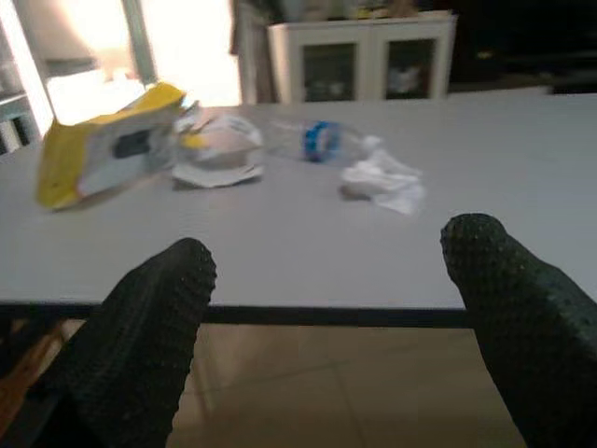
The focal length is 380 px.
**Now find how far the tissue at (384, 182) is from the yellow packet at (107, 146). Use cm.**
27.9

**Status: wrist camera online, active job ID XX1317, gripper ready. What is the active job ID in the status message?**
XX1317

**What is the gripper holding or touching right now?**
The gripper is not holding or touching anything.

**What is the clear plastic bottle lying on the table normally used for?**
Holding drinks such as water

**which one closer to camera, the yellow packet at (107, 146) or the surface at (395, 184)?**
surface at (395, 184)

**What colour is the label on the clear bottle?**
Blue

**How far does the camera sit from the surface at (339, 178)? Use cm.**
39.6

